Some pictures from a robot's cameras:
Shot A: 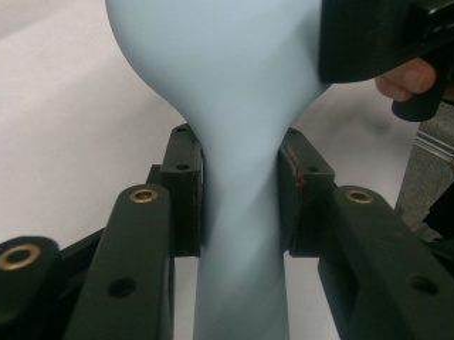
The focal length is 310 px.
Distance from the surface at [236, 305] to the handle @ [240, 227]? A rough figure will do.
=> ~2 centimetres
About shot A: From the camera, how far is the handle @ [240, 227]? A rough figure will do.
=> ~9 centimetres
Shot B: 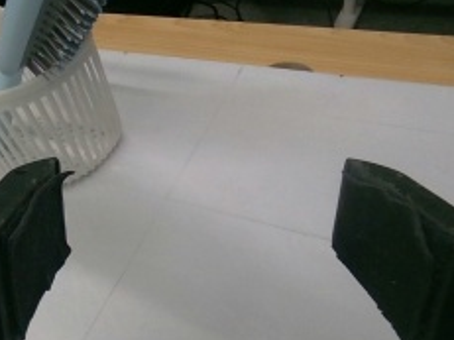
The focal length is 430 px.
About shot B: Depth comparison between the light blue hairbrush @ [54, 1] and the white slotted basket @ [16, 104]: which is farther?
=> the white slotted basket
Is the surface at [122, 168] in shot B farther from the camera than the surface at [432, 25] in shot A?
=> yes
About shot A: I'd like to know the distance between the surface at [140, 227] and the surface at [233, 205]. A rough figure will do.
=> ~3 centimetres
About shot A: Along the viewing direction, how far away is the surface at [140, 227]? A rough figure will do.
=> ~6 centimetres
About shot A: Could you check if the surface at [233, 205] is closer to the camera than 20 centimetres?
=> yes
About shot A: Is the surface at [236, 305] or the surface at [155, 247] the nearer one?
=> the surface at [155, 247]
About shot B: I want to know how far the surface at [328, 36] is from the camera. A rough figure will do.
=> ~42 centimetres
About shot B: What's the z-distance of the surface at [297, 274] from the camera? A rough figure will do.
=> ~23 centimetres
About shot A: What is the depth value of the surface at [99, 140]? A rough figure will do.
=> ~17 centimetres
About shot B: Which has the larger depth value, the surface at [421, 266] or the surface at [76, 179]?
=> the surface at [76, 179]
